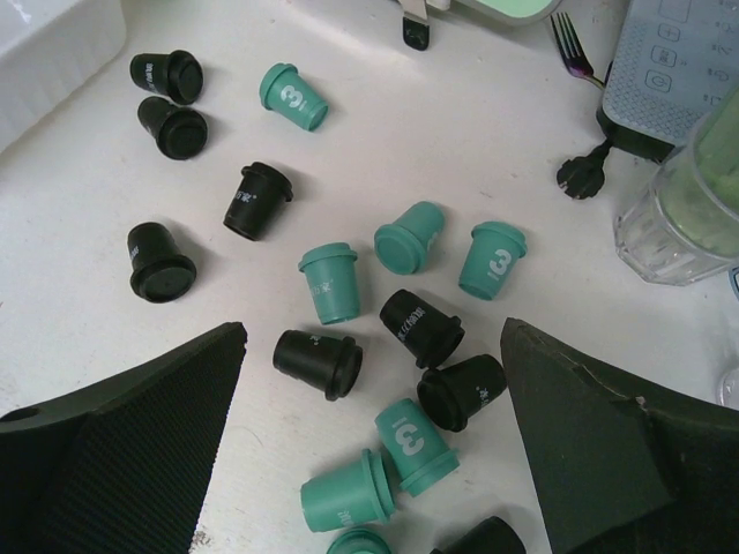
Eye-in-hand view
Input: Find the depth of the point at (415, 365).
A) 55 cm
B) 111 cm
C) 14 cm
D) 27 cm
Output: D
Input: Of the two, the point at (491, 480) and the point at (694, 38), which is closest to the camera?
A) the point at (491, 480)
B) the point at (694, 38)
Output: A
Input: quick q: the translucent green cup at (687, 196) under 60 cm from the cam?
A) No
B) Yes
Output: B
